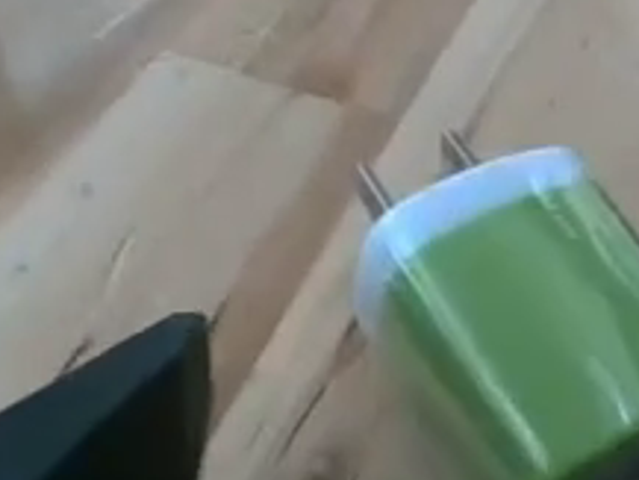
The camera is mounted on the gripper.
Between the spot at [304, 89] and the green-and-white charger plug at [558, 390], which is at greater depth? the spot at [304, 89]
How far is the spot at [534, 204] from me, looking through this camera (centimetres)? approx. 10 cm
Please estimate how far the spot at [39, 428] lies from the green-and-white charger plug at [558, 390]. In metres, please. approx. 0.04 m
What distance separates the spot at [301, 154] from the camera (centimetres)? approx. 15 cm
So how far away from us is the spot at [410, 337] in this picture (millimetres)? approx. 98 mm
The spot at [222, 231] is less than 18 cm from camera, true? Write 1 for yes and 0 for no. 1
